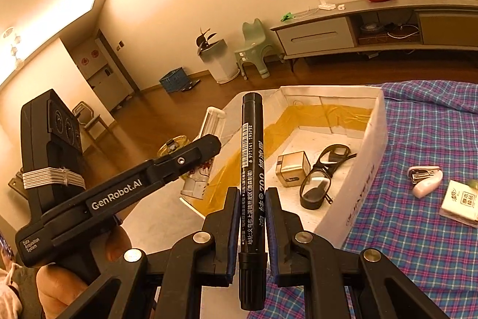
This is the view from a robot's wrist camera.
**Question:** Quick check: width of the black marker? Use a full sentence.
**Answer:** The physical width of the black marker comes out to 12 mm.

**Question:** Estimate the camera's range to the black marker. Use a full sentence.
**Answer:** Seen from the camera, the black marker lies at a depth of 98 mm.

